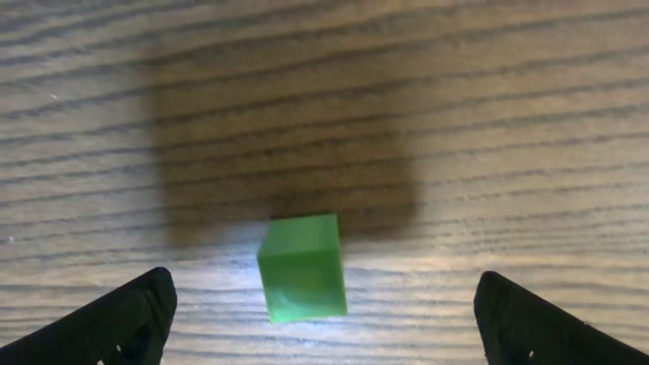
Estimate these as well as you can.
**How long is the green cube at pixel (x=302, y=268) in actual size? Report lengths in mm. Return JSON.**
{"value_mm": 37}

